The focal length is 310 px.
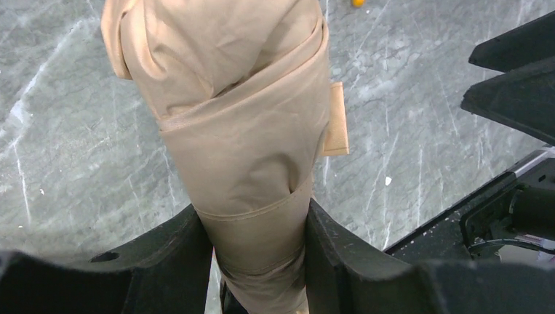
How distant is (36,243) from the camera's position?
0.233m

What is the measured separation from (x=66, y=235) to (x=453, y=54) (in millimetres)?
440

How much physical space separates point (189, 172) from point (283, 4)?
0.051 metres

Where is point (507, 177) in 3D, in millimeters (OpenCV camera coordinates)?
(310, 28, 423)

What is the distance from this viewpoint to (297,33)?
77 mm

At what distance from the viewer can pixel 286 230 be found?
10.9cm

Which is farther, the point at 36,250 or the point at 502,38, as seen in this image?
the point at 36,250

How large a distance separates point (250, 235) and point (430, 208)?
1.111 feet

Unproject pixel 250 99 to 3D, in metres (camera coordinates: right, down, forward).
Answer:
(-0.007, -0.014, 0.079)

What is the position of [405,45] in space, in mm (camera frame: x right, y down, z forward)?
(142, -124, 351)

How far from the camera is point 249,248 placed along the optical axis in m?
0.109

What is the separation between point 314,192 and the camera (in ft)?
1.046

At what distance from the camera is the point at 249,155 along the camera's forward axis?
87 mm

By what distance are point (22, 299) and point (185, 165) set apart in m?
0.055

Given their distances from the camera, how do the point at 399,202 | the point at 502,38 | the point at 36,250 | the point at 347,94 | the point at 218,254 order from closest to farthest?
the point at 218,254, the point at 502,38, the point at 36,250, the point at 347,94, the point at 399,202

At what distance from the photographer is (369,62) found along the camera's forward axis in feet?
1.097

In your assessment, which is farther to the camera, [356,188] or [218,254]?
[356,188]

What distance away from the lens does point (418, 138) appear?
14.39 inches

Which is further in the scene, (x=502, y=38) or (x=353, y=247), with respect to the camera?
(x=502, y=38)

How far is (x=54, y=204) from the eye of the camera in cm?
23.6

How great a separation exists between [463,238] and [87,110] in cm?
44.2

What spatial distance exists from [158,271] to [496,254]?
0.488 meters

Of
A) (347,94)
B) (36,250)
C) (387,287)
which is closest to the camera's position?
(387,287)
